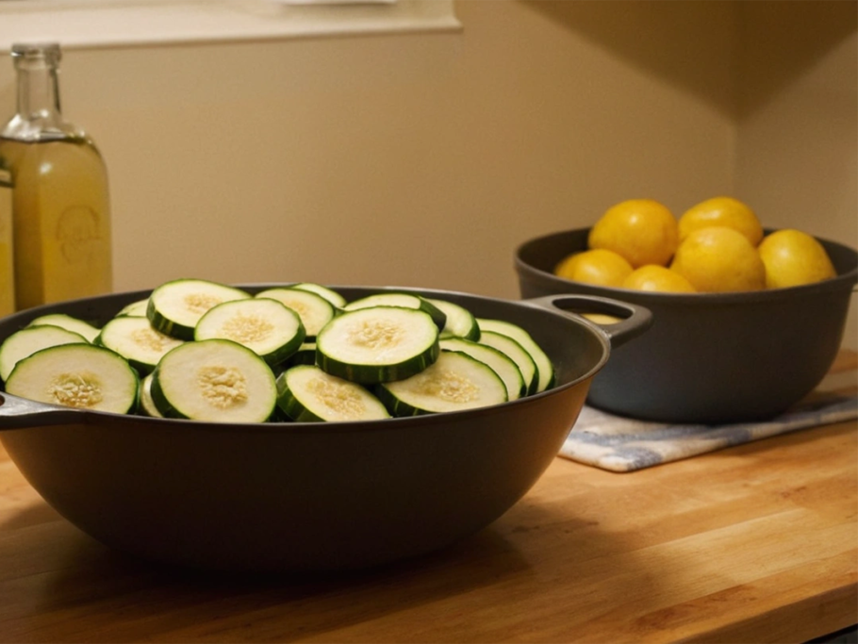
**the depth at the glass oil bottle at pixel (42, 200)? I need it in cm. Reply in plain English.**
The glass oil bottle at pixel (42, 200) sits about 130.3 centimeters away.

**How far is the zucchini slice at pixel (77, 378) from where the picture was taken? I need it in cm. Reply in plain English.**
It's 99.2 centimeters away.

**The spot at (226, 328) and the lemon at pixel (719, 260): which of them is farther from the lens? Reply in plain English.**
The lemon at pixel (719, 260), I'd say.

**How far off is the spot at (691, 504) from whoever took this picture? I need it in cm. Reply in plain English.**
The spot at (691, 504) sits about 113.5 centimeters away.

